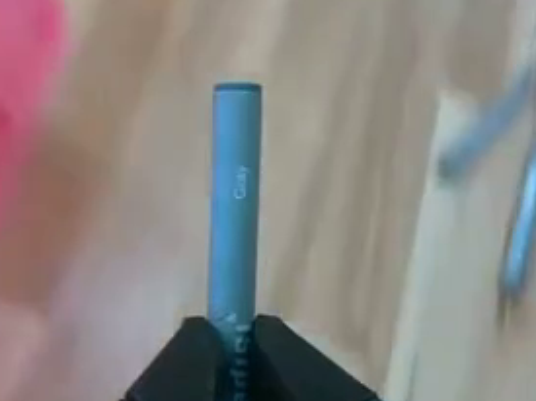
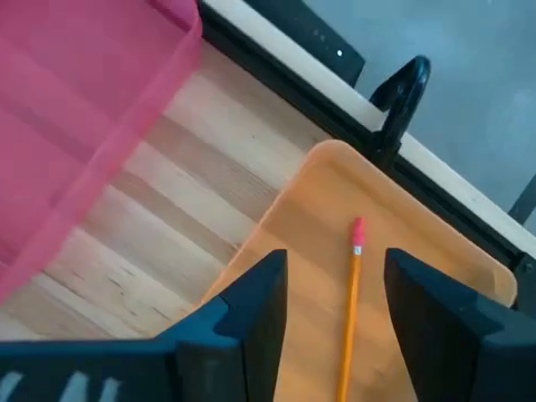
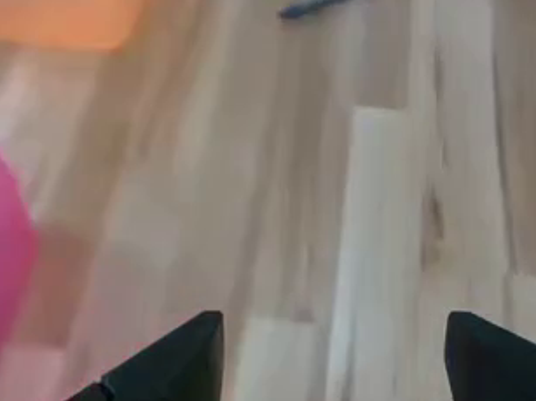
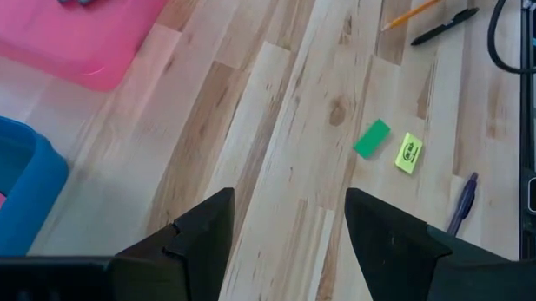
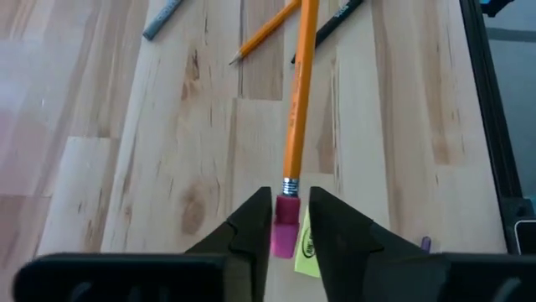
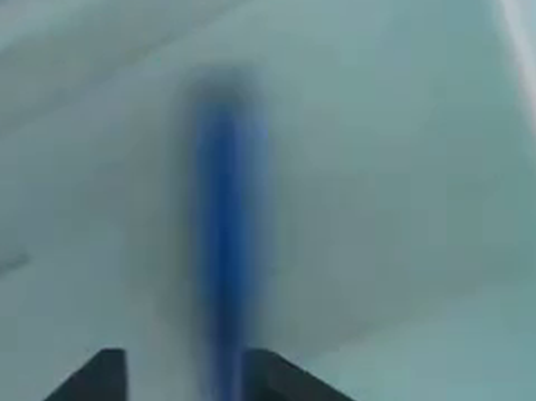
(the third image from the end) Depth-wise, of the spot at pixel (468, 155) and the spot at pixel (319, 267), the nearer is the spot at pixel (319, 267).
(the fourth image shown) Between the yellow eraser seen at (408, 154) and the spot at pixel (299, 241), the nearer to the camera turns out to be the spot at pixel (299, 241).
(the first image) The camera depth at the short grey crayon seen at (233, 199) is 10.3 cm.
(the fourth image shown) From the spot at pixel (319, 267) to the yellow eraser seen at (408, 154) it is 16.6 cm.
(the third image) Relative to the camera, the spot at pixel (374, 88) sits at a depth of 36.6 cm.
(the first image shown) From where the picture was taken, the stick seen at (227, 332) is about 9.8 cm away.
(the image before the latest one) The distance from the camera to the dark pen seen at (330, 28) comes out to 25.9 cm.
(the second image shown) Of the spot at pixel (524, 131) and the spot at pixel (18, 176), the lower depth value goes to the spot at pixel (18, 176).
